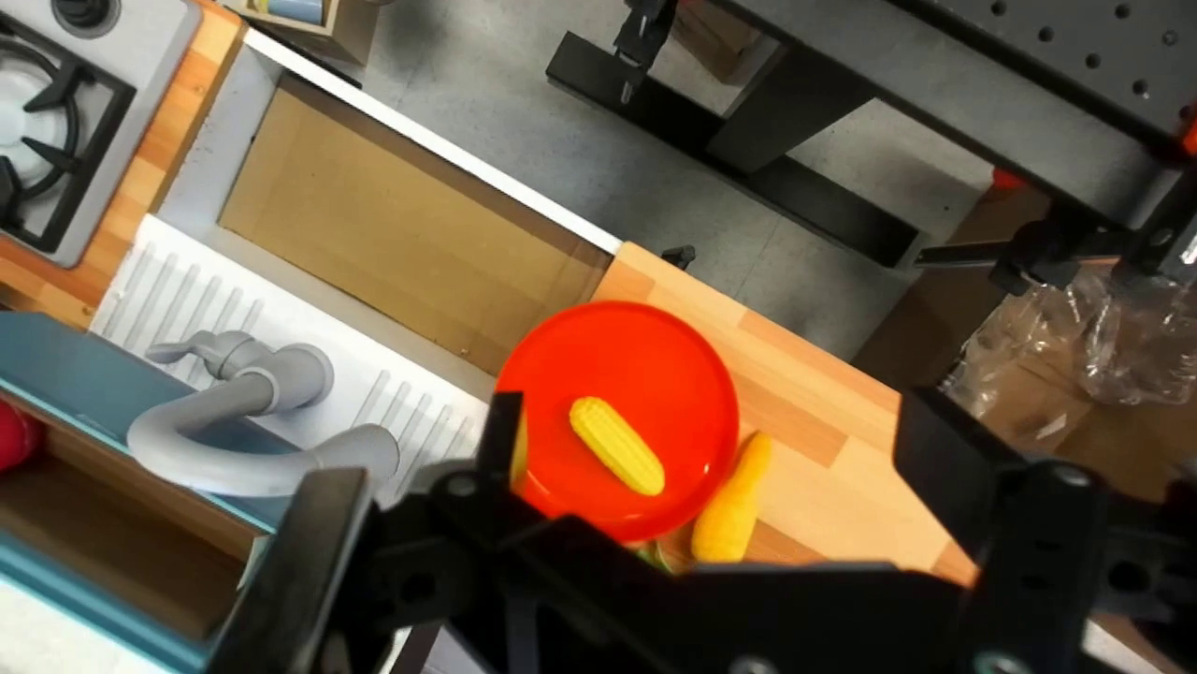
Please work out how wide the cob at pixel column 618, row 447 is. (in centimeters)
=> Just about 3.5 centimeters.
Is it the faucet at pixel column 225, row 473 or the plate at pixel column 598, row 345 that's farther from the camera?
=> The plate is further.
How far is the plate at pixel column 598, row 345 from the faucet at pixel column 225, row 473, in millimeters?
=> I get 262 millimeters.
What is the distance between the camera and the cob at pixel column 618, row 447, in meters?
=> I'd estimate 0.514 meters.
